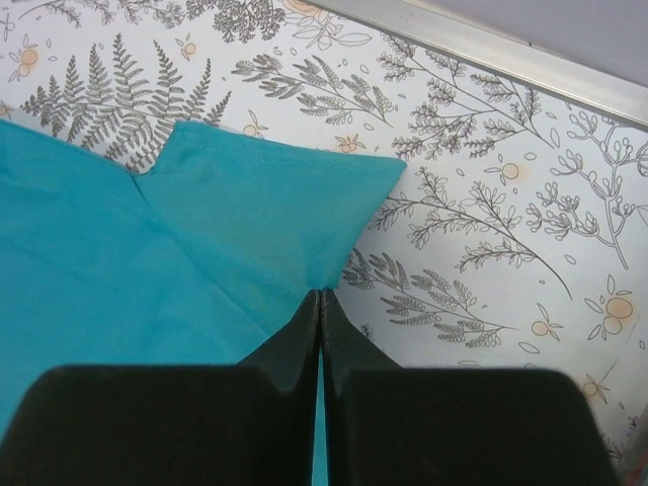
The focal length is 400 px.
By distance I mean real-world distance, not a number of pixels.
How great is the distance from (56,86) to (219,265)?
7.28 inches

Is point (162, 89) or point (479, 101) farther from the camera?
point (162, 89)

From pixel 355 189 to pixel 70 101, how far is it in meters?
0.214

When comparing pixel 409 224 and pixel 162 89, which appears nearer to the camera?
pixel 409 224

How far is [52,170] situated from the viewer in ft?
0.836

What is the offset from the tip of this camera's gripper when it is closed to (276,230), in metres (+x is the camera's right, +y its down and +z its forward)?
(-0.026, -0.029, 0.077)

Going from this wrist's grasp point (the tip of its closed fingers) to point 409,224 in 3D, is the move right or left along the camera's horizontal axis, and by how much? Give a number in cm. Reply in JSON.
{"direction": "right", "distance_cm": 5.1}

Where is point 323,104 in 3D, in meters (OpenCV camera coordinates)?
(-0.001, -0.089, 0.247)

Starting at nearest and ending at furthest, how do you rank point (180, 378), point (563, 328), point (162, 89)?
point (180, 378) → point (563, 328) → point (162, 89)

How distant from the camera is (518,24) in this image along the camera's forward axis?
0.750ft

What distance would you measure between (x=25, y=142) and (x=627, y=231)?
36.9cm

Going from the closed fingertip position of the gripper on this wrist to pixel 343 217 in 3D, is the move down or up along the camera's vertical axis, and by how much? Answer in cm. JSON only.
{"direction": "up", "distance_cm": 3.6}

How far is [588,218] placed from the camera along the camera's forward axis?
218 mm

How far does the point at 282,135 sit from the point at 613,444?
25.4 centimetres

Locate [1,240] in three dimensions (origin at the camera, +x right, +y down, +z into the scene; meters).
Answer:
(-0.209, -0.005, 0.254)

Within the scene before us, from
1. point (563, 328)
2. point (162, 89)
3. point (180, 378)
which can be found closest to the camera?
point (180, 378)

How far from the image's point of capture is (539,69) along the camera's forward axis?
22.8 cm

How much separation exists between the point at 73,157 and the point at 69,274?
0.248 feet

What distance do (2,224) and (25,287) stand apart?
0.044 meters

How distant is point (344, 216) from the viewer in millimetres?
221

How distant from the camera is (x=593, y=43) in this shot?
0.220 m

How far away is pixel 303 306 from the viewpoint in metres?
0.125

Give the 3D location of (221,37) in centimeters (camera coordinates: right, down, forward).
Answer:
(-6.8, -13.9, 26.1)

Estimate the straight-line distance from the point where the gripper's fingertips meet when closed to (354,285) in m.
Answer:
0.089

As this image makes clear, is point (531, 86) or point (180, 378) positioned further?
point (531, 86)

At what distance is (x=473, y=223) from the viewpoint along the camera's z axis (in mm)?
228

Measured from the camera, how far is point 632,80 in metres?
0.222
